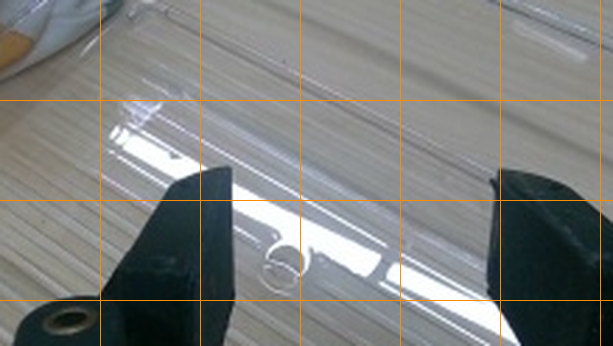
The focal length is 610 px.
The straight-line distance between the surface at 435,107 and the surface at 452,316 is 8.7 centimetres.
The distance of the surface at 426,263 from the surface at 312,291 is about 4.1 centimetres.
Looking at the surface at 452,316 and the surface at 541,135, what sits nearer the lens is the surface at 452,316.
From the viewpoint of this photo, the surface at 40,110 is 24.5 centimetres away.
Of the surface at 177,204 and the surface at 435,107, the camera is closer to the surface at 177,204.
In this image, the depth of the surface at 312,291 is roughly 20.5 centimetres.
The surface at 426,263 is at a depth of 21.1 centimetres.
